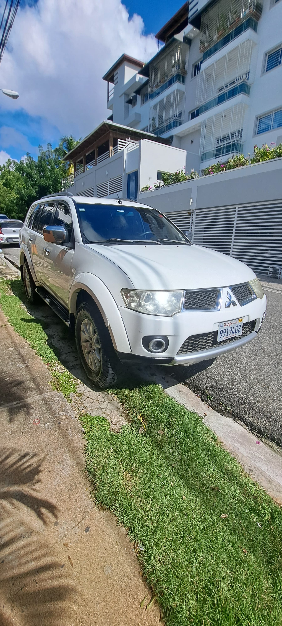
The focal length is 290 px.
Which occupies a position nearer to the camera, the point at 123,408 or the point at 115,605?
the point at 115,605

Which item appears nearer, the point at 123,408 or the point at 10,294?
the point at 123,408

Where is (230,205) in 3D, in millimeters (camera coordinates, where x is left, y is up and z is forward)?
(-3584, 4340, 11664)

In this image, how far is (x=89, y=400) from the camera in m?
2.61

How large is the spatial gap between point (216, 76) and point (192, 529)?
24.3m

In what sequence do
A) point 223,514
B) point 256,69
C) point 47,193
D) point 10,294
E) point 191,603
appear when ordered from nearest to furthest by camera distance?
point 191,603
point 223,514
point 10,294
point 256,69
point 47,193

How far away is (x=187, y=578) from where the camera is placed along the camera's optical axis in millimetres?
1284

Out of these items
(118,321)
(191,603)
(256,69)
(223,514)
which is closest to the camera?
(191,603)

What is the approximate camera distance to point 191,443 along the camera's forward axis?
2.08m

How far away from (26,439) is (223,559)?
4.79 feet

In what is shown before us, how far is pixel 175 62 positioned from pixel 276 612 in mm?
30145

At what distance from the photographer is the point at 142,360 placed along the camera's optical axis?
217 cm

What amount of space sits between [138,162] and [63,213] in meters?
15.9

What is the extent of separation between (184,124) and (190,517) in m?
24.8

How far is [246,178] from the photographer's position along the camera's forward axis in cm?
1069

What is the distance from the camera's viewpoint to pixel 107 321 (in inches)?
88.6

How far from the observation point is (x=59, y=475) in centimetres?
182

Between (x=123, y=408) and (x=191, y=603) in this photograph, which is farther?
(x=123, y=408)

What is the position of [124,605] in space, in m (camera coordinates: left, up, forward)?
(0.07, -1.25, 1.24)

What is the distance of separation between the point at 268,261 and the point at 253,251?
0.74 metres

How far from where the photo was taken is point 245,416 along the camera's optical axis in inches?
97.7

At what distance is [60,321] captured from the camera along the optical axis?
4.62 meters

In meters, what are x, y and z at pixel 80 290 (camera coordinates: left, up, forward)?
(0.58, 0.22, 2.79)
